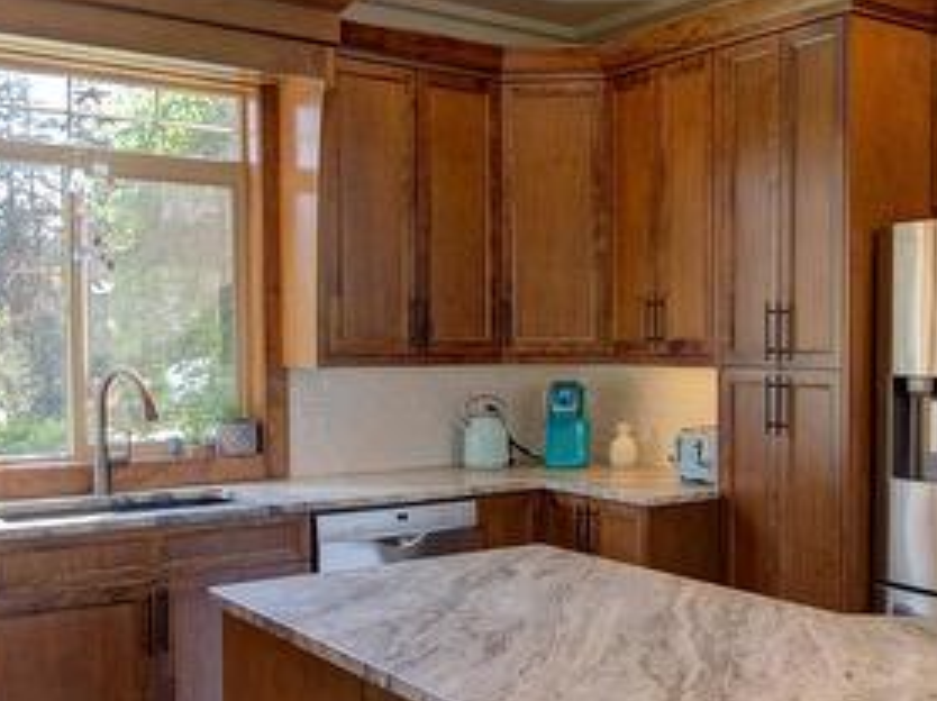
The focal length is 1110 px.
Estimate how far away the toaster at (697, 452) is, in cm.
419.1
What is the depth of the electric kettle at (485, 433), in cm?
465.6
